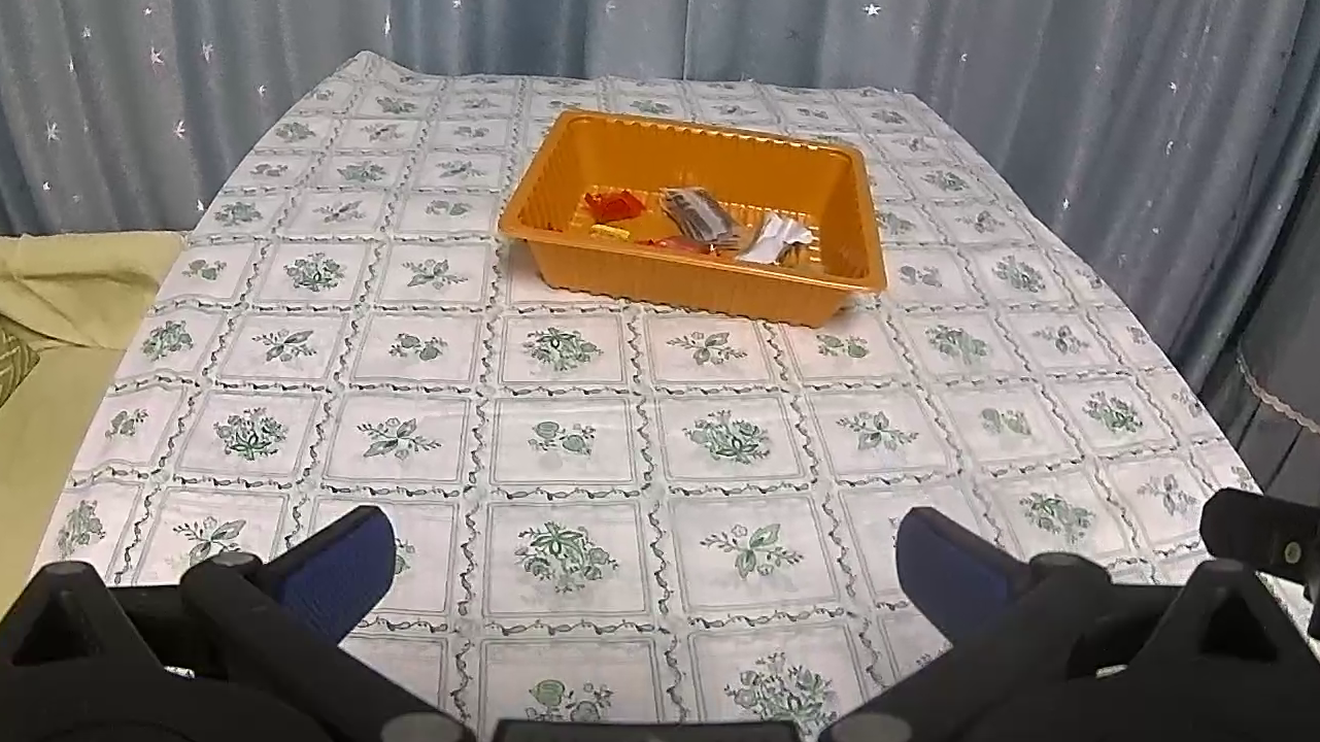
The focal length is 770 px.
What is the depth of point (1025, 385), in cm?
53.0
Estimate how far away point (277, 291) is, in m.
0.556
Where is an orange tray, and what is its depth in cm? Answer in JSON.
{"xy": [589, 150], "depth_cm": 68.9}
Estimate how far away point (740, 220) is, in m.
0.673
